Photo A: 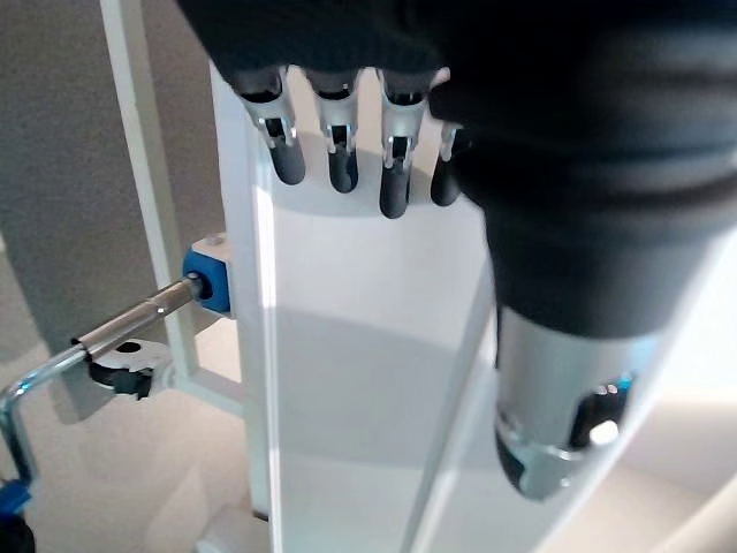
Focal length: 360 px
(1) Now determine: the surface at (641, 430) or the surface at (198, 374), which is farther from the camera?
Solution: That's the surface at (198, 374).
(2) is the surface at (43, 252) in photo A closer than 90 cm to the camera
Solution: Yes.
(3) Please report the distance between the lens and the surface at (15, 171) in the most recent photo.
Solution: I'd estimate 35.5 cm.
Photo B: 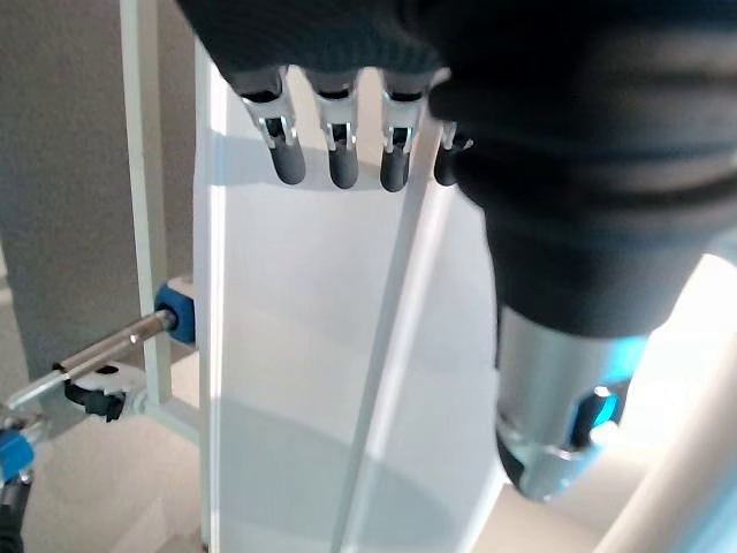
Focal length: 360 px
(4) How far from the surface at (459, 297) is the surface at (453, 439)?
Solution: Straight line: 8.5 cm.
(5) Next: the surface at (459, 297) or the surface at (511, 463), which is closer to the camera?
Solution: The nearer one is the surface at (511, 463).
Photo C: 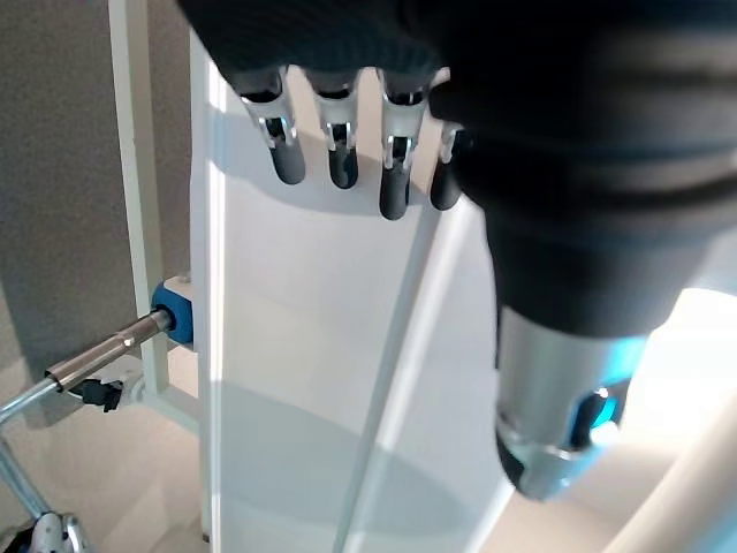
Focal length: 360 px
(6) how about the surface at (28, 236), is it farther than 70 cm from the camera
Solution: No.
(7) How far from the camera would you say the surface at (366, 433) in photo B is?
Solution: I'd estimate 23.5 cm.
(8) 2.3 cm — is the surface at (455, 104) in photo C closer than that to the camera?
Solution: No.
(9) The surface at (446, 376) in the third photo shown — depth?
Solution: Its depth is about 19.4 cm.
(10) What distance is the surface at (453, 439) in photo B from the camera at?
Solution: Approximately 20.9 cm.
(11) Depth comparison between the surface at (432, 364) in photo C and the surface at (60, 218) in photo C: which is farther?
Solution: The surface at (60, 218) in photo C, it's more distant.
